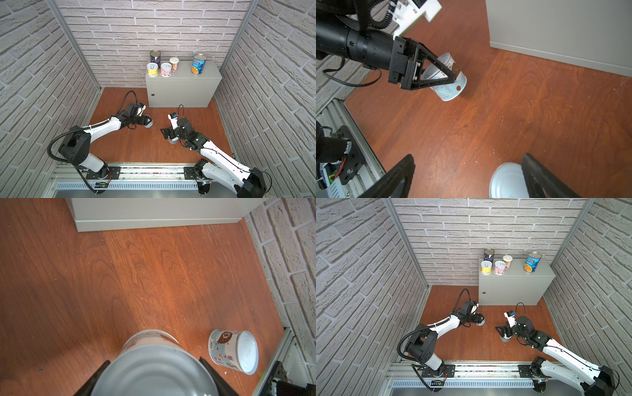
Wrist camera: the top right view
the gripped teal can seen at [447, 92] side relative to gripper (left/right)	left
forward gap from the gripper tips along the gripper's pointing direction to the gripped teal can seen at [447, 92]	6 inches
